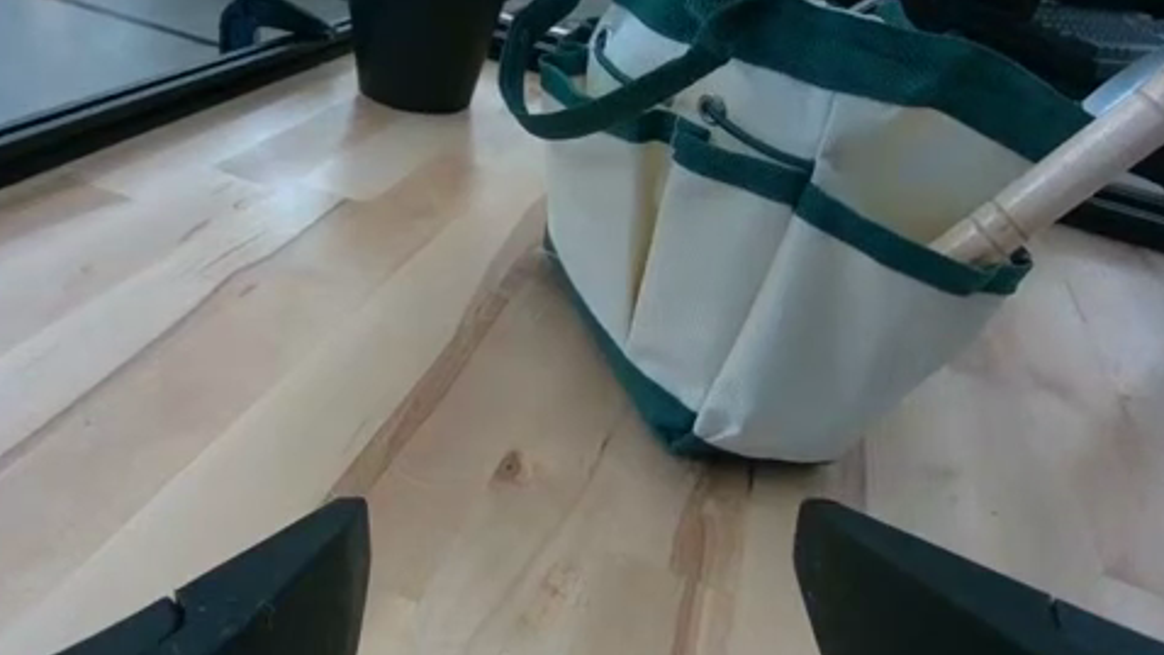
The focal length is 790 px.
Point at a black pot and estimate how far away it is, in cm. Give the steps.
Pixel: (424, 1)
Endpoints: (354, 31), (490, 31)
Size in the image = 490 - 354 = 136 px
Actual size ~ 9.0 cm
Depth = focal length * actual size / size in the image = 790 * 9.0 / 136 = 52.3 cm
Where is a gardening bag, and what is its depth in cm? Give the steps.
Pixel: (782, 132)
Endpoints: (679, 448), (820, 5)
Size in the image = sqrt((820 - 679)**2 + (448 - 5)**2) = 465 px
Actual size ~ 14.5 cm
Depth = focal length * actual size / size in the image = 790 * 14.5 / 465 = 24.6 cm
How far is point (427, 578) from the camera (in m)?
0.220
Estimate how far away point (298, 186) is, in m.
0.395
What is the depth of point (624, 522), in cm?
24.9
